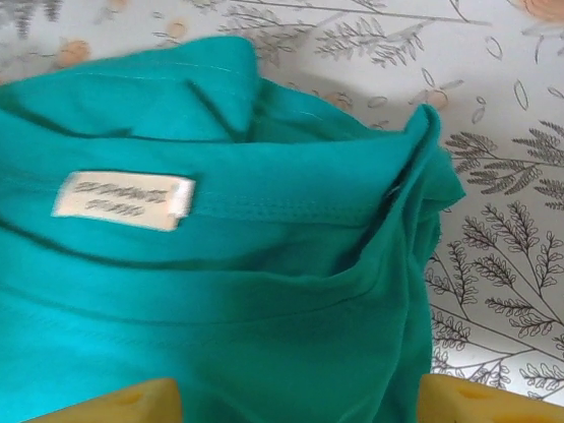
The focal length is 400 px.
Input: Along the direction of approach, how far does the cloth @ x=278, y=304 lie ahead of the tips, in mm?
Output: About 24mm
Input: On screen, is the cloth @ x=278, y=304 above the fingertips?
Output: Yes
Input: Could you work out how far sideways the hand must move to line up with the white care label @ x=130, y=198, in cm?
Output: Left 4.9cm
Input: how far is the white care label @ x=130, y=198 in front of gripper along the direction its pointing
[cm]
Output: About 4.2cm
